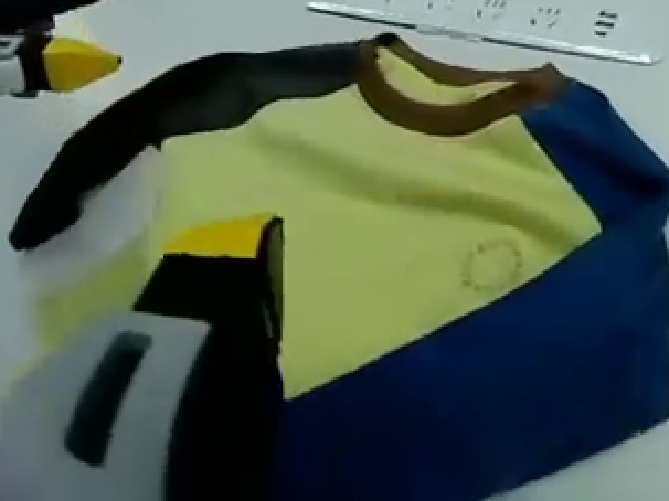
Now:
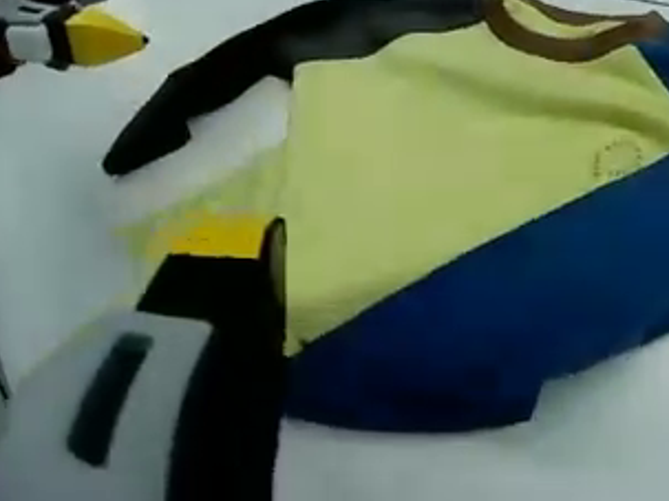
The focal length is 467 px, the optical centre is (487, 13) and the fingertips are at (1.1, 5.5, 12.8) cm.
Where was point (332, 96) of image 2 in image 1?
[195, 177]
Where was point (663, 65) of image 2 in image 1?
[553, 138]
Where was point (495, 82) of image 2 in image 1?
[357, 164]
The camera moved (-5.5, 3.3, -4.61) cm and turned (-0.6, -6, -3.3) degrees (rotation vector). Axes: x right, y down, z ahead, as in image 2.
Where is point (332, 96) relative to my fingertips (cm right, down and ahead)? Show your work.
Match in image 1: (195, 177)
Lens distortion: too large to triangulate
Estimated depth ≈ 29.9 cm
Right of the camera ≈ -10.4 cm
Down from the camera ≈ 5.6 cm
Offset = (right, down, depth) − fingertips = (-10.4, 5.6, 29.9) − (1.1, 5.5, 12.8) = (-11.5, 0.1, 17.1) cm
Is that point where the fingertips would close? no
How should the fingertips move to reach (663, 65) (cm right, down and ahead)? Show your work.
Match in image 1: (553, 138)
Lens distortion: small
Corrected for the turn = (553, 138) rotated by (0.6, 6, 3.3) degrees = (596, 140)
Shift in y = 140 − 65 = 75 px
Pixels from centre = 140 − 13 = 127 px
Depth = (focal length × move down − pixels from centre × move ahead) ÷ shift = (467 × 3.3 − 127 × (-4.61)) ÷ 75 = (1541.1 − (-585.47)) ÷ 75 = 2126.57 ÷ 75 = 28.4 cm
Right of the camera ≈ 11.3 cm
Down from the camera ≈ 3.3 cm
Offset = (right, down, depth) − fingertips = (11.3, 3.3, 28.4) − (1.1, 5.5, 12.8) = (10.2, -2.2, 15.6) cm
Is that point where the fingertips would close? no
